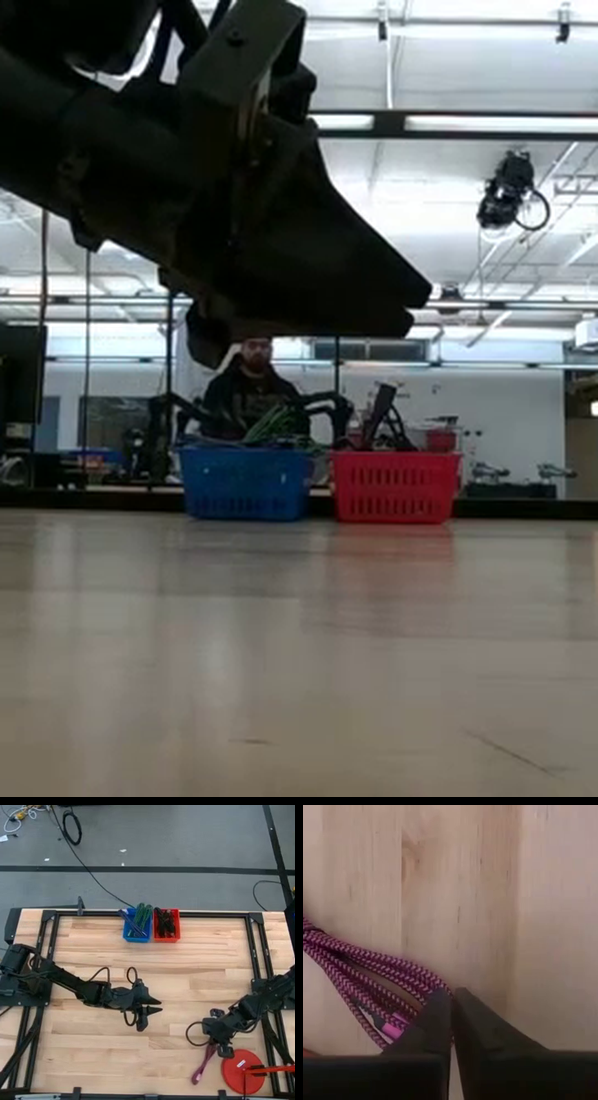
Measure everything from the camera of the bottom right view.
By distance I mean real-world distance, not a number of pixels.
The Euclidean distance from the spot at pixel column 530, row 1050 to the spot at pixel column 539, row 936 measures 0.053 meters.
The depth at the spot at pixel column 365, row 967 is 0.121 meters.
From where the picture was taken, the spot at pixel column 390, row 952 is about 0.121 meters away.
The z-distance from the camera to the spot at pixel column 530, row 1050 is 0.062 meters.
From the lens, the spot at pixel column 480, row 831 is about 0.108 meters away.
